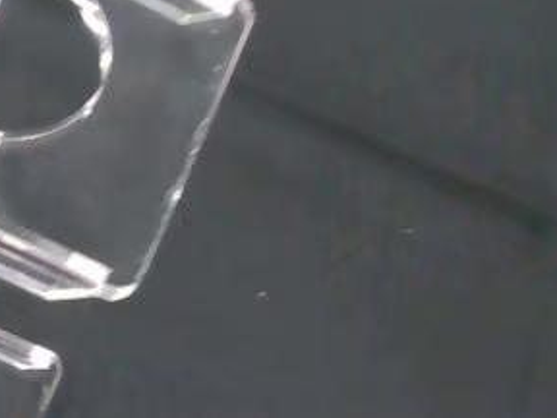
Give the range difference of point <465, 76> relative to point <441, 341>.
about 8.9 centimeters
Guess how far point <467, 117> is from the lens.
about 52.9 centimeters
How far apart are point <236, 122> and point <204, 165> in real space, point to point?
about 2.8 centimeters
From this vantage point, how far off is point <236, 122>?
about 47.6 centimeters
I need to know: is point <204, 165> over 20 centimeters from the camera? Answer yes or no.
yes
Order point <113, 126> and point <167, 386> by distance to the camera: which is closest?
point <113, 126>
